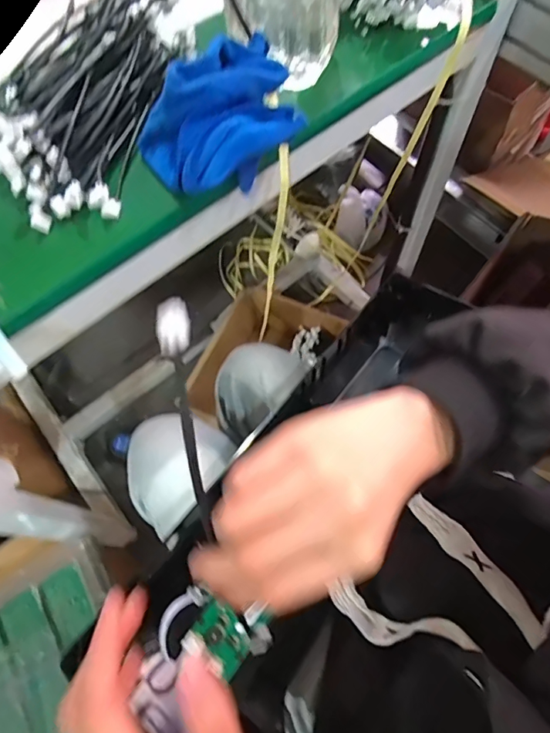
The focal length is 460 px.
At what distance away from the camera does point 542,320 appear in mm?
289

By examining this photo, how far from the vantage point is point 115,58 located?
42.2 centimetres

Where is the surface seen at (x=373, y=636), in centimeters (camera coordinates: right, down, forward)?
(8.1, 22.1, 37.8)

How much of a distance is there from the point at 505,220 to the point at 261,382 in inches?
30.71

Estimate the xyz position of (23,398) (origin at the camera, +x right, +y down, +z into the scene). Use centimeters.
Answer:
(-58.0, 7.3, 106.6)

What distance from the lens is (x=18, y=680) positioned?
2.146 ft

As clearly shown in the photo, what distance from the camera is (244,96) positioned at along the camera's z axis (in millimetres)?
373

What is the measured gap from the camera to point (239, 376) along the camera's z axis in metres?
0.573

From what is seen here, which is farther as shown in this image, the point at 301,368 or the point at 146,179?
the point at 301,368

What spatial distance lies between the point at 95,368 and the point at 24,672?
2.256 ft

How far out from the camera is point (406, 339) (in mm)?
559

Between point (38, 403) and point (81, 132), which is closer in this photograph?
point (81, 132)

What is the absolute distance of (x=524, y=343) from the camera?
0.268 metres

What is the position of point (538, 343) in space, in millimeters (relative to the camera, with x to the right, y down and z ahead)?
(156, -14, 274)

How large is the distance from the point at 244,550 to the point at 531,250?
0.938 m

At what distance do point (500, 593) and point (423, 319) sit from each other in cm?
30.2

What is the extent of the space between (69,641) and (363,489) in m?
0.687

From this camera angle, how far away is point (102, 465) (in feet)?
3.436

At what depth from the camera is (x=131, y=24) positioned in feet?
1.376

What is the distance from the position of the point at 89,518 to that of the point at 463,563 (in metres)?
0.628

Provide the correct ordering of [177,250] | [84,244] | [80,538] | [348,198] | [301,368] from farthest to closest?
[348,198] > [80,538] > [301,368] > [177,250] > [84,244]

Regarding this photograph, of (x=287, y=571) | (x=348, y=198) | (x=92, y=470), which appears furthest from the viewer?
(x=348, y=198)
